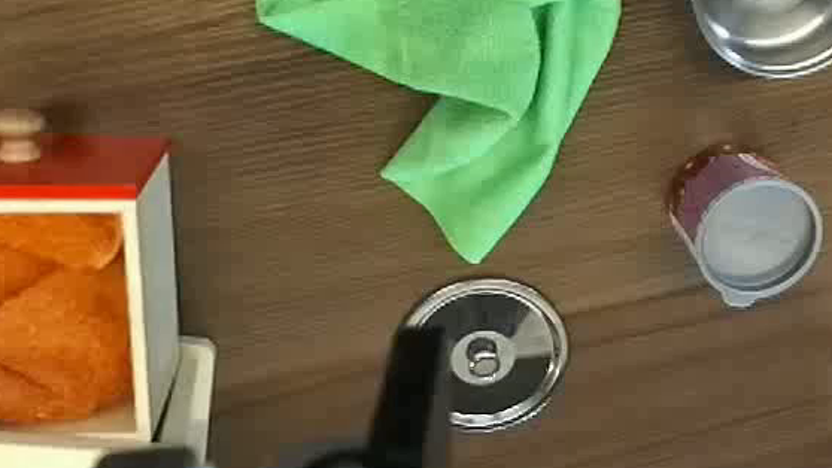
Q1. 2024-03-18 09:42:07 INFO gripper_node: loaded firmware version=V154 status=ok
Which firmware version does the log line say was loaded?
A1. V154

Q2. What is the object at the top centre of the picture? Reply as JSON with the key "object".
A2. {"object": "green cloth"}

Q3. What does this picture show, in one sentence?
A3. It shows a wooden surface holding a green cloth, a round metal lid, a small lidded container and a red-topped box with orange contents.

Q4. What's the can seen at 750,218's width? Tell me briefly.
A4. About 2.5 inches across.

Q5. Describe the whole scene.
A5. A brown wood-grain surface is seen from above, with a green cloth at the top and a round shiny metal lid below it. On the left is a white box-like object with a red top, a wooden knob and something orange inside, and on the right are a small container with a translucent lid and part of a shiny metal object. Dark, blurry parts, probably of the gripper, show at the bottom edge.

